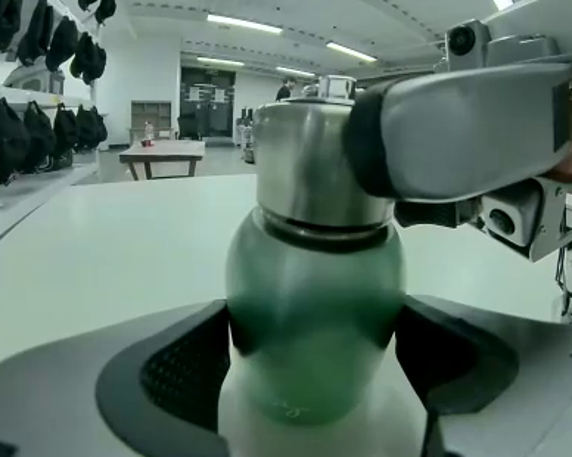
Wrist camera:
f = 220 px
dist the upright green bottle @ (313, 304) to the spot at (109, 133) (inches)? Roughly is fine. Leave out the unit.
219
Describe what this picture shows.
A robot gripper holds a green bottle with a metal lid above a white table, while another gripper reaches in from the right, in a room with racks of black items and a brown table.
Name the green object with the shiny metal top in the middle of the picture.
A bottle
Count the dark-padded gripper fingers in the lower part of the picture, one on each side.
Two
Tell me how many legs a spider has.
A spider has eight legs.
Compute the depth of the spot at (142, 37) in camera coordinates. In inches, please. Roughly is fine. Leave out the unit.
121
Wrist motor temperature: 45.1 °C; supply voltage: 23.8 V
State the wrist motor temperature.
45.1 °C
